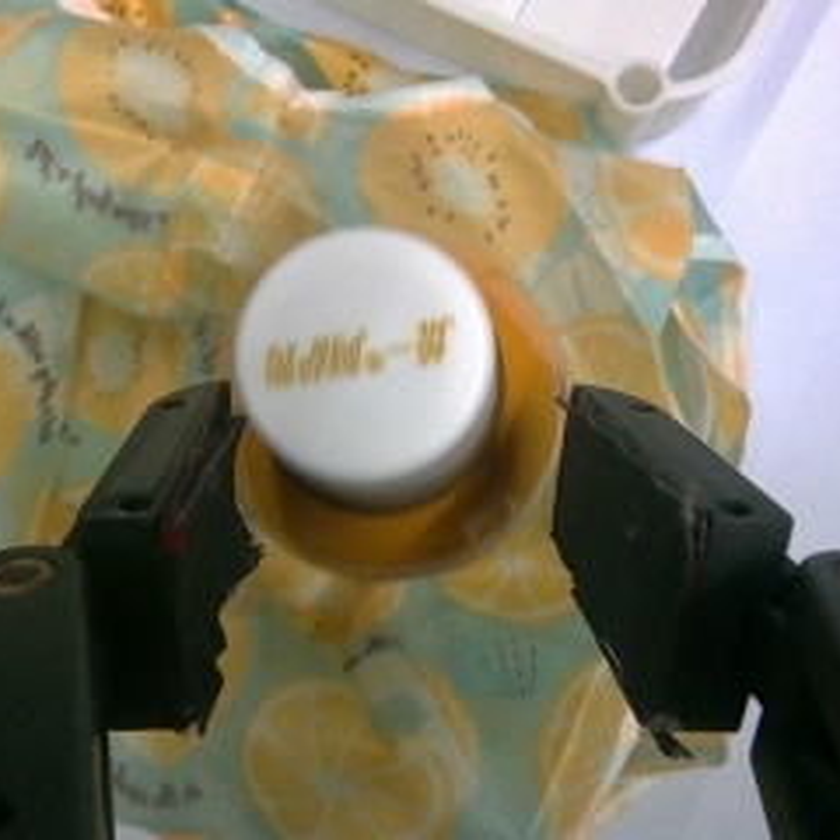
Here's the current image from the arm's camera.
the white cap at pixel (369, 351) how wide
about 33 mm
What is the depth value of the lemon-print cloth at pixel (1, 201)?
about 180 mm
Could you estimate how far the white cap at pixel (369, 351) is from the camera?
about 94 mm
